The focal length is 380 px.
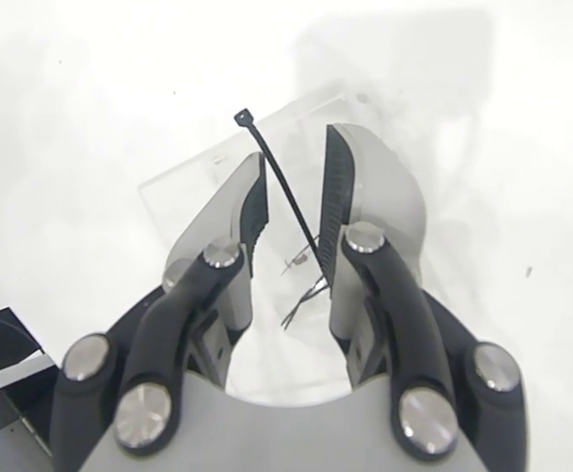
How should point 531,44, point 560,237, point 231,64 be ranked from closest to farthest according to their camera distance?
point 531,44, point 560,237, point 231,64

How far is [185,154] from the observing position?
18.0cm

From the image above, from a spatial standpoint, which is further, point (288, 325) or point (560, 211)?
point (288, 325)

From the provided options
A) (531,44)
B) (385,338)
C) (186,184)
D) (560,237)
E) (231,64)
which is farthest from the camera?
(186,184)

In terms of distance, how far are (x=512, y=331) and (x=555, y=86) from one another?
0.299 ft

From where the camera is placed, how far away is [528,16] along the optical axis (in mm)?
106

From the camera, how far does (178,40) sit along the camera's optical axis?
0.157 m

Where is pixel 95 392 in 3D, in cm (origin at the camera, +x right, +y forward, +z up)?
(-3.1, 6.8, -2.4)

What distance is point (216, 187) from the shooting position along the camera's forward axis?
18.1 cm

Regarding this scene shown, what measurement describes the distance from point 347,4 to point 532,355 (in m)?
0.149

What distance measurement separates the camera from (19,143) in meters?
0.227

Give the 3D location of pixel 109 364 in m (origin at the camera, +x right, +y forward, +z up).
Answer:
(-0.030, 0.069, -0.020)

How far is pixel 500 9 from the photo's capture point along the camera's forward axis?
108 mm

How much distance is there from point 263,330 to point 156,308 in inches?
5.40

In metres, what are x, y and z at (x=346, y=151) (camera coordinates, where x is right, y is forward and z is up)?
(0.016, 0.097, 0.023)

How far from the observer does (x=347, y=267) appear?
3.09 inches

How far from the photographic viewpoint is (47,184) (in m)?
0.230

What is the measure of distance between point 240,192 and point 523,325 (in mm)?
122

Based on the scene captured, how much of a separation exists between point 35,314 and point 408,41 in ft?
0.984

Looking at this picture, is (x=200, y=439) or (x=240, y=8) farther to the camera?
(x=240, y=8)

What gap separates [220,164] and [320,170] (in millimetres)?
50

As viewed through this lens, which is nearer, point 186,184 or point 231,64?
point 231,64

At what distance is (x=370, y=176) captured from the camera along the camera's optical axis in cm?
9.0
